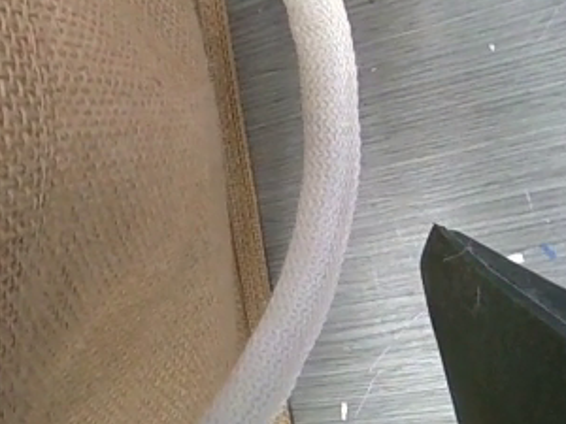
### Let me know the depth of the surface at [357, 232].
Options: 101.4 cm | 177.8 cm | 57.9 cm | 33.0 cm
33.0 cm

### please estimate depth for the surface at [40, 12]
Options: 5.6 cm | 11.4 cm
11.4 cm

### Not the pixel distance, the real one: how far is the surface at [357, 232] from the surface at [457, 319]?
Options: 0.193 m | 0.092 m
0.193 m

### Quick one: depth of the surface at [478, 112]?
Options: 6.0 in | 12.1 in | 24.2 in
12.1 in

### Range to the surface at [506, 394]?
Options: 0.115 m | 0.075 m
0.115 m

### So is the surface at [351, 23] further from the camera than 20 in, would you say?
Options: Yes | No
No

